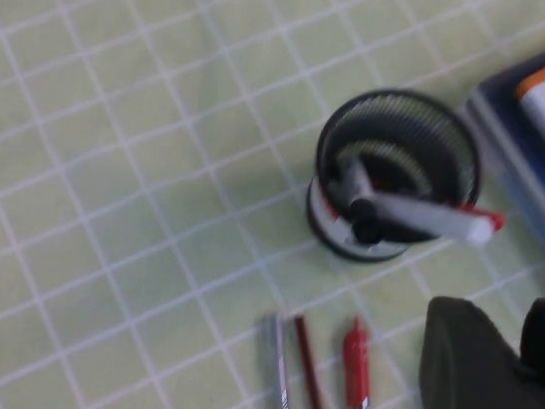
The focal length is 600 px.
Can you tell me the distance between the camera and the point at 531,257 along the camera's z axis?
0.41 m

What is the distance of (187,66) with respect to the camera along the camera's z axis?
0.45 metres

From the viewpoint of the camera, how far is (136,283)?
40.3cm

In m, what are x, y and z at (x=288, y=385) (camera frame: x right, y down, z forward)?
(0.010, 0.117, 0.389)

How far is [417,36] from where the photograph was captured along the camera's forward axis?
46.0cm

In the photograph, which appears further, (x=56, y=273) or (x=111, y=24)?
(x=111, y=24)

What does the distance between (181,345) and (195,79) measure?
0.19 metres

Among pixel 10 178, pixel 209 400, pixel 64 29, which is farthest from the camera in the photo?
pixel 64 29

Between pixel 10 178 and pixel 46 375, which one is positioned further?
pixel 10 178

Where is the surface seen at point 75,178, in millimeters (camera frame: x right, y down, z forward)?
(-137, -18, 421)

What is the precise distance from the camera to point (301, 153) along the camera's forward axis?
0.43 metres

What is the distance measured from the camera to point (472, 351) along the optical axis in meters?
0.09

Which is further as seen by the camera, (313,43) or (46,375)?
(313,43)

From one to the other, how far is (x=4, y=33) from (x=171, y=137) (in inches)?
5.85

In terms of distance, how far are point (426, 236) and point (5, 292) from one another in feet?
0.90

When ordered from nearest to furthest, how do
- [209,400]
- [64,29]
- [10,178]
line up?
[209,400]
[10,178]
[64,29]

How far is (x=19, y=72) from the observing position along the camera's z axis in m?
0.44

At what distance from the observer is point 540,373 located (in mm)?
108

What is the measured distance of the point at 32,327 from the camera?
1.291 feet

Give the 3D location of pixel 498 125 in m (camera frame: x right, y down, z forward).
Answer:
(0.150, -0.053, 0.407)

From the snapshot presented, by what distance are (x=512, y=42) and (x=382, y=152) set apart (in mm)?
168

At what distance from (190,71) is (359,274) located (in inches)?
7.55

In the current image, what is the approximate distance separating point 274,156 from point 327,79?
0.236 ft
